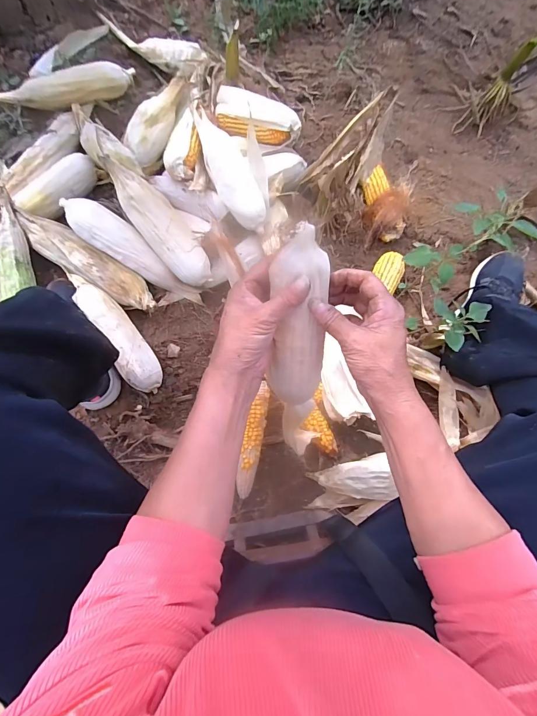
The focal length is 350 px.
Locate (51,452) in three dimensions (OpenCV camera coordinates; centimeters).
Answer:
(-17.7, 7.7, 28.5)

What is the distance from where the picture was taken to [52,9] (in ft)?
2.491

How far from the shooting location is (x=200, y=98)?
0.745m

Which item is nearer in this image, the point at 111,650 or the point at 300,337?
the point at 111,650

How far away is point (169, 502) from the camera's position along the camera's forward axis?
290 millimetres

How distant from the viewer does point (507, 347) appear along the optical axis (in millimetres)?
506

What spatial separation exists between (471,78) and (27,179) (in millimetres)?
1016

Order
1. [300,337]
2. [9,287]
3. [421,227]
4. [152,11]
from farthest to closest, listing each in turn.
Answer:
[152,11]
[421,227]
[9,287]
[300,337]

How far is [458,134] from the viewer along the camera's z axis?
2.758 ft

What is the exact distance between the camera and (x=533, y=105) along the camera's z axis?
2.736 ft

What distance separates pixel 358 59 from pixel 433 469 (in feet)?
3.421

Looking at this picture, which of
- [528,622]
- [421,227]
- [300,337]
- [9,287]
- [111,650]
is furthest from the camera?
[421,227]

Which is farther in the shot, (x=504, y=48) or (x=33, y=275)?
(x=504, y=48)

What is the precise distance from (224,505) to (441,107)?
1.032m

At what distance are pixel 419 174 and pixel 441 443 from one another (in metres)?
0.741

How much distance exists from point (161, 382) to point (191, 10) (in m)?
0.947

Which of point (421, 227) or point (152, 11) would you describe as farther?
point (152, 11)

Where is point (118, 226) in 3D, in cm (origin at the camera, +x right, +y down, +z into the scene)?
(-27.0, -23.5, 62.7)

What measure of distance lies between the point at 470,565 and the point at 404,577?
0.313 ft

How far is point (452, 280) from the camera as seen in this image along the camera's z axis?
752 millimetres

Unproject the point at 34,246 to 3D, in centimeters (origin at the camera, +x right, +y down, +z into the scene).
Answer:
(-43.3, -20.7, 64.9)

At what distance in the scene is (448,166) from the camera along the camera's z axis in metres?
0.816

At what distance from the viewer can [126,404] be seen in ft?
2.074
